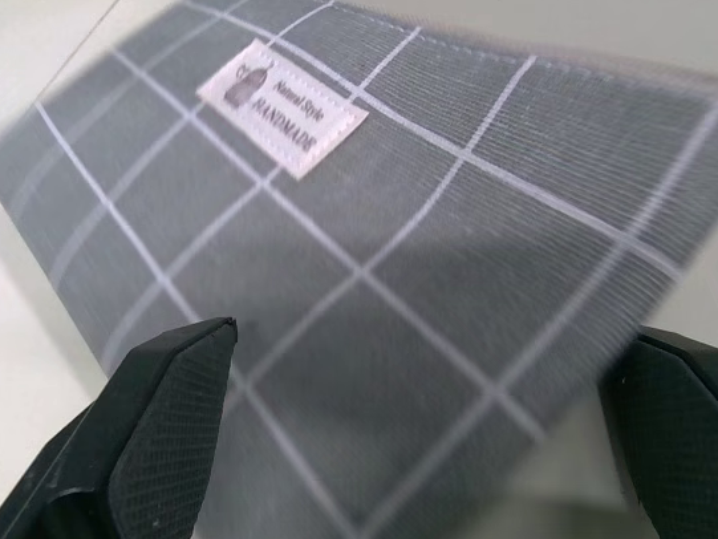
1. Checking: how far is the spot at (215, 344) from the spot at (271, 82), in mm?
Just about 83 mm.
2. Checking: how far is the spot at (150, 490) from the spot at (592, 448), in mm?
Just about 70 mm.
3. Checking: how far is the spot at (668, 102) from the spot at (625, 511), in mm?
Just about 72 mm.
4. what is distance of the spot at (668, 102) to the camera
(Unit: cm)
Roughly 9.6 cm.
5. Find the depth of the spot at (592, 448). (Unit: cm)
It's roughly 8.8 cm from the lens.
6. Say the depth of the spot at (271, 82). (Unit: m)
Somewhere near 0.142 m.
